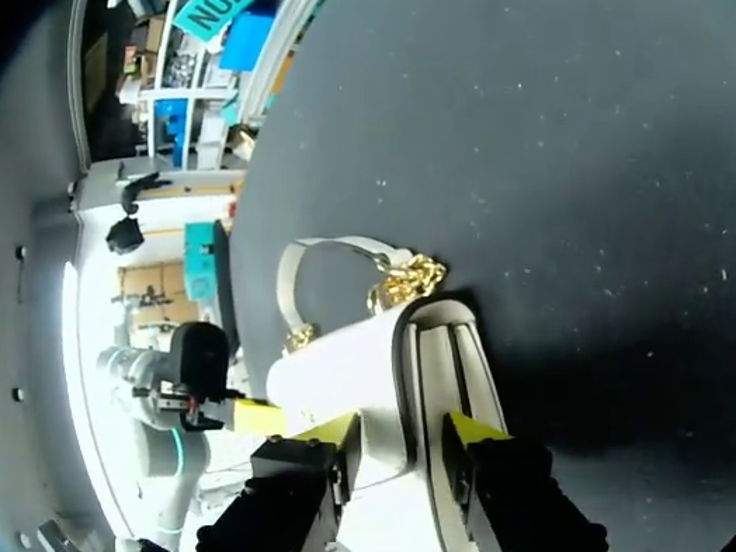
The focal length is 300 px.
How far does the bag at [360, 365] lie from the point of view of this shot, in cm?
11.2 cm

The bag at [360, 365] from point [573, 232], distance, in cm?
9.2 cm

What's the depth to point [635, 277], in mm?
62 mm

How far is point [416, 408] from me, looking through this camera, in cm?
9.2 cm

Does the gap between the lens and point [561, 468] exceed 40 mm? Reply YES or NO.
YES

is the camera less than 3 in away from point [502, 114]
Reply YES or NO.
NO

